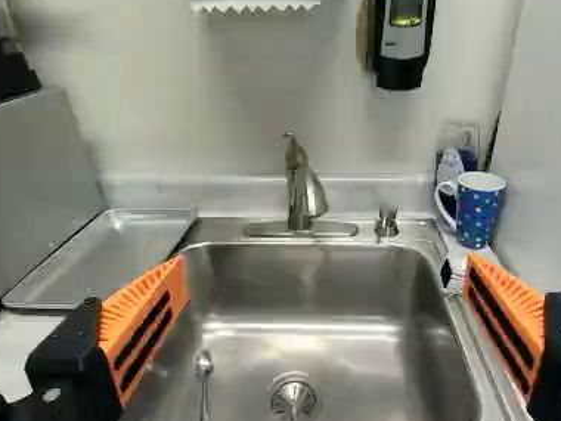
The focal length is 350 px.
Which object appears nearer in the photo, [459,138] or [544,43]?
[544,43]

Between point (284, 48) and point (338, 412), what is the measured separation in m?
0.682

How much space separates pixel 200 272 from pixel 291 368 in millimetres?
264

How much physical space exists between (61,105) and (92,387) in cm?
72.4

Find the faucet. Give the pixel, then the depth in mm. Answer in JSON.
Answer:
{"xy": [301, 186], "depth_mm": 548}

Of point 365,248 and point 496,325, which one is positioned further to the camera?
point 365,248

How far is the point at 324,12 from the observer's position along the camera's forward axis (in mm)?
628

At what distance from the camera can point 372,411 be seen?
61.6 centimetres

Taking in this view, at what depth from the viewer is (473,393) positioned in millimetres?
422

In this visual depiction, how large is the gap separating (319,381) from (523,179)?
51.8 cm

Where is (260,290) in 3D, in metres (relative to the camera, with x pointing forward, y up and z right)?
(0.765, -0.169, -0.039)

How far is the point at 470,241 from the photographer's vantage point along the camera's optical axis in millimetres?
628

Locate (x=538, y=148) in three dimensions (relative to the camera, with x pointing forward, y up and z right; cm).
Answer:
(49.0, 9.4, 39.7)

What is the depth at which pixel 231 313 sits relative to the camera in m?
0.784

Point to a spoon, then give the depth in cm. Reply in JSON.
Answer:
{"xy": [202, 389], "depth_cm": 69.6}

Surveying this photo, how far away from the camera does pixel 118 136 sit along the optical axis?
0.826 m

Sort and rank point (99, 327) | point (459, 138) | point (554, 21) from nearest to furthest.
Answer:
point (99, 327)
point (554, 21)
point (459, 138)

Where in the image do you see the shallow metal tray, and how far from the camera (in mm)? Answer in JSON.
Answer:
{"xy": [109, 260], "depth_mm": 726}

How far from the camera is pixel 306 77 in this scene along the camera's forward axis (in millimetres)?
696

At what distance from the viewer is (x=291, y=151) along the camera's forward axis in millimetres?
672
